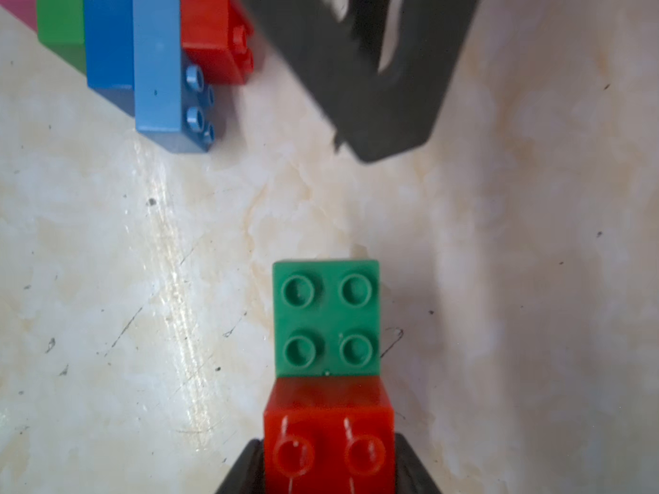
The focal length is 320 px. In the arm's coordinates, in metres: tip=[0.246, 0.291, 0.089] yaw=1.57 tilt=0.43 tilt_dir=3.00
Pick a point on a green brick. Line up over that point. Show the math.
Green brick: pixel (325, 322)
Going straight down, the gripper lands at: (329, 458)
Gap right in the picture ≈ -0.001 m
Gap up in the picture ≈ 0.037 m
Picture right, in the arm's axes = (cos(yaw), sin(yaw)) = (cos(1.57), sin(1.57)) = (0.001, 1.000)
Picture up, in the arm's axes = (-sin(yaw), cos(yaw)) = (-1.000, 0.001)
Move = gap right × picture right + gap up × picture up = -0.001 × (0.001, 1.000) + 0.037 × (-1.000, 0.001) = (-0.037, -0.001) m
Goal = tip + move = (0.246, 0.291) + (-0.037, -0.001) = (0.209, 0.290) m
Length of the move = √((-0.037)² + (-0.001)²) = 0.037 m
Already lined up (within 0.02 m)? 0.037 ≥ 0.02, so no
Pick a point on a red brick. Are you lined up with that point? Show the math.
Red brick: pixel (327, 472)
Going straight down, the gripper lands at: (329, 458)
Gap right in the picture ≈ -0.001 m
Gap up in the picture ≈ 0.003 m
Picture right, in the arm's axes = (cos(yaw), sin(yaw)) = (cos(1.57), sin(1.57)) = (0.001, 1.000)
Picture up, in the arm's axes = (-sin(yaw), cos(yaw)) = (-1.000, 0.001)
Move = gap right × picture right + gap up × picture up = -0.001 × (0.001, 1.000) + 0.003 × (-1.000, 0.001) = (-0.003, -0.001) m
Goal = tip + move = (0.246, 0.291) + (-0.003, -0.001) = (0.243, 0.290) m
Length of the move = √((-0.003)² + (-0.001)²) = 0.003 m
Lined up (within 0.02 m)? 0.003 < 0.02, so yes
